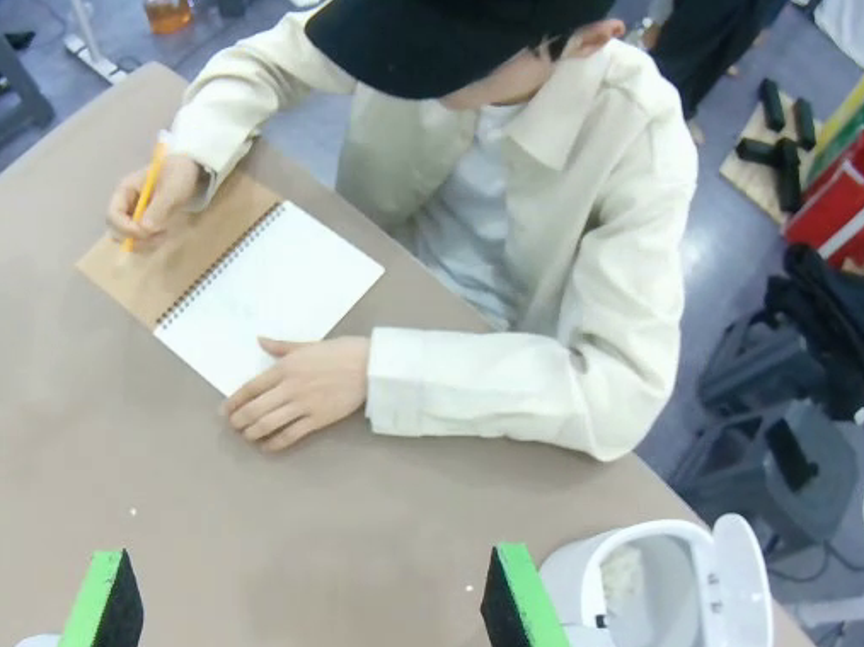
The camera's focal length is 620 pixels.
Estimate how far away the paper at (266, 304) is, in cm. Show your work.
Physical span ≈ 20.7 cm
Endpoints: (198, 372), (337, 236)
Span in pixels = sqrt((337 - 198)^2 + (372 - 236)^2) = 194 px
Distance = focal length * physical span / span in pixels = 620 * 20.7 / 194 = 66.2 cm
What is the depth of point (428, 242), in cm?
79.6
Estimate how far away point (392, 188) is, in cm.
74.2
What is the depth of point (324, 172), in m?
1.697
